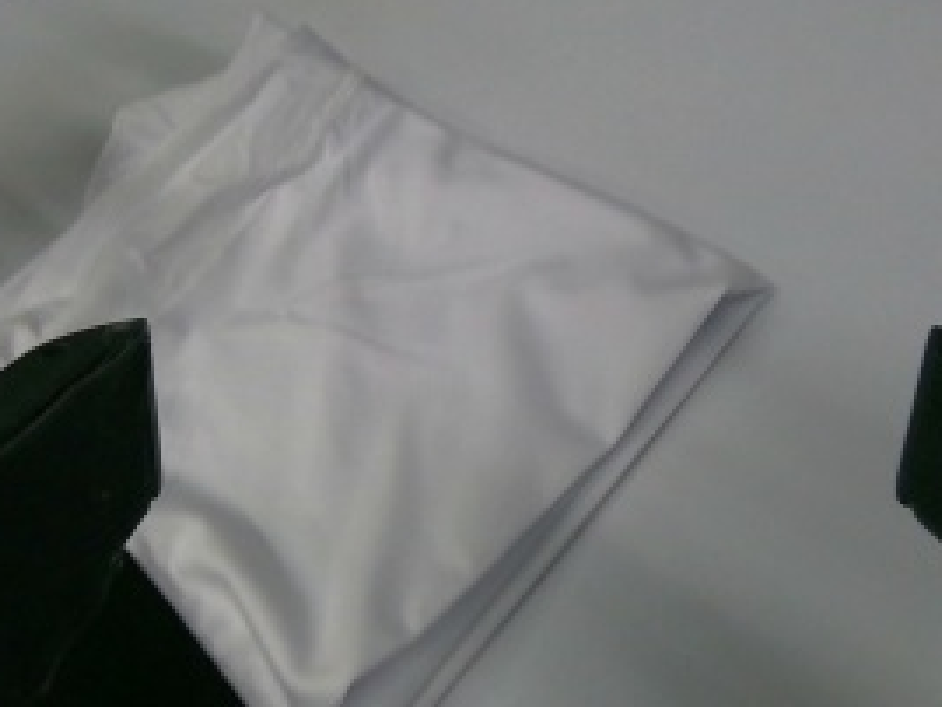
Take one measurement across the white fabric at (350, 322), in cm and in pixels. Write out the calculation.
Physical span ≈ 16.2 cm
Opposite edges: (155, 574), (485, 148)
Span in pixels = √((485 - 155)² + (574 - 148)²) = 539 px
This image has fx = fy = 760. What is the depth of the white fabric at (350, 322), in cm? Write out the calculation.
Distance from the camera = focal length · physical span / span in pixels = 760 · 16.2 / 539 = 22.8 cm
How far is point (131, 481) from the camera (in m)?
0.080
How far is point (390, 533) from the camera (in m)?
0.184
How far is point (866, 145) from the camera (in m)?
0.222
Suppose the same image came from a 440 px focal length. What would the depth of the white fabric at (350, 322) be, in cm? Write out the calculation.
Distance from the camera = focal length · physical span / span in pixels = 440 · 16.2 / 539 = 13.2 cm
